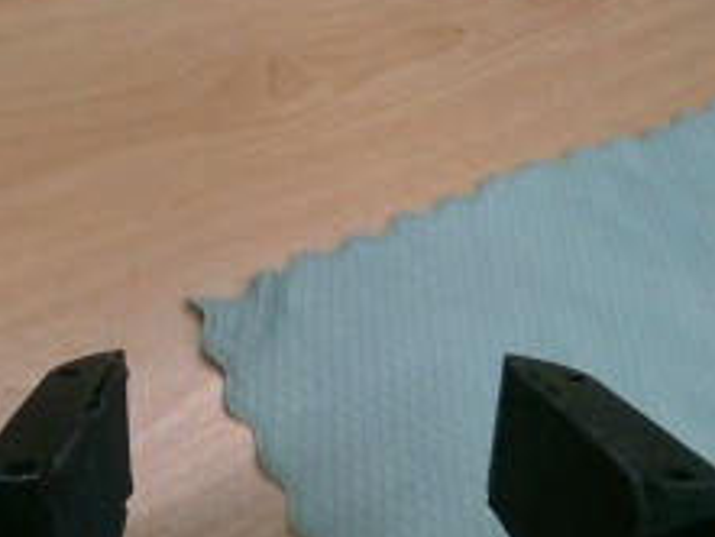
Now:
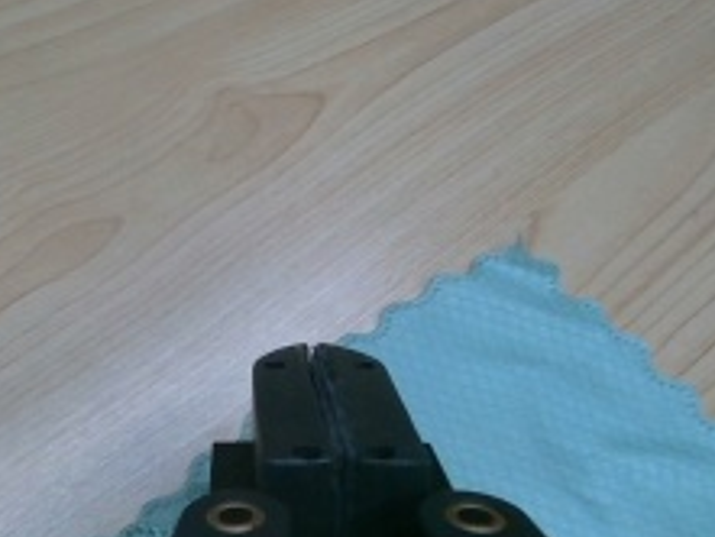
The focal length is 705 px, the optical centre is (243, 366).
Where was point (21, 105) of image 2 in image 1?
out of view
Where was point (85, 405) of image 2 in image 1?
[446, 147]
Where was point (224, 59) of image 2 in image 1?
out of view
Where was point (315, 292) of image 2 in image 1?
[620, 108]
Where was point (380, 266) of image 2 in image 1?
[671, 101]
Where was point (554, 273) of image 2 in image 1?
out of view
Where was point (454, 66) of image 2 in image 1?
out of view
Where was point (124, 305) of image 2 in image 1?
[471, 88]
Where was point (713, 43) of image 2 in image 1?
out of view
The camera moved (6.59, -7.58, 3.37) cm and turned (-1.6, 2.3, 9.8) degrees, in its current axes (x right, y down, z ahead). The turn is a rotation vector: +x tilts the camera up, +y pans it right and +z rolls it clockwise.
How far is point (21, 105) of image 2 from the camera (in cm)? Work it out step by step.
Same point in image 1: out of view, so can't triangulate
Estimated depth ≈ 17.8 cm
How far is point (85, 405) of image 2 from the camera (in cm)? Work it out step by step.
Same point in image 1: (446, 147)
Lens distortion: small
Corrected for the turn = (446, 147) rotated by (1.6, -2.3, -9.8) degrees = (376, 98)
Parallax in y = 98 − 405 = -307 px
Pixels from centre = 98 − 366 = -268 px
Depth = (focal length × move down − pixels from centre × move ahead) / parallax = (705 × (-7.58) − (-268) × 3.37) / (-307) = (-5343.9 − (-903.16)) / (-307) = -4440.74 / (-307) = 14.5 cm
